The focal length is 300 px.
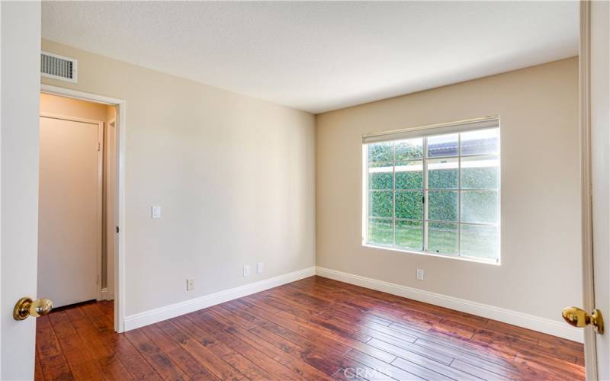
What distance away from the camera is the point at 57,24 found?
7.02 feet

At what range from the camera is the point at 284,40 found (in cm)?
237

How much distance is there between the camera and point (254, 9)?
1.96 meters

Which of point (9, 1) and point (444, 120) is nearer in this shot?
point (9, 1)

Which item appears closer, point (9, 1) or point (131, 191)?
point (9, 1)

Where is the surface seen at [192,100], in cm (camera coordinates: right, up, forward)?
(-123, 98, 326)

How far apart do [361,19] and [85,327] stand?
3.63 metres

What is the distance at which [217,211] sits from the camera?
3480mm

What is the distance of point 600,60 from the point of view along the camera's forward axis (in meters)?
0.74

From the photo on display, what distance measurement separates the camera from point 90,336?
2.66 m

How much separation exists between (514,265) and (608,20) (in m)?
2.84

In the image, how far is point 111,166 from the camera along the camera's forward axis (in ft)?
10.9

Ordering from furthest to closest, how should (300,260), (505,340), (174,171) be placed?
(300,260), (174,171), (505,340)

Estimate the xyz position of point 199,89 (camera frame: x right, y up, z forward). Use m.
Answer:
(-1.18, 1.12, 3.31)

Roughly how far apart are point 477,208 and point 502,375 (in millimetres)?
1628

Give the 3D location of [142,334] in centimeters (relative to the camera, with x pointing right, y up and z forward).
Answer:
(-148, -131, 270)

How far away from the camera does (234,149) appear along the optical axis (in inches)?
144

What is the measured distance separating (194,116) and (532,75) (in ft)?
11.2

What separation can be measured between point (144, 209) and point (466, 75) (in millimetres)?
3503

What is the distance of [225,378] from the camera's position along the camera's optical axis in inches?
81.6

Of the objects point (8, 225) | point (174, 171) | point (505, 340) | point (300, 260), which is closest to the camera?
point (8, 225)

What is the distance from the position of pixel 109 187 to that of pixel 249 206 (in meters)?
1.67

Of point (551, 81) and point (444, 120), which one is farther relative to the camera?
point (444, 120)
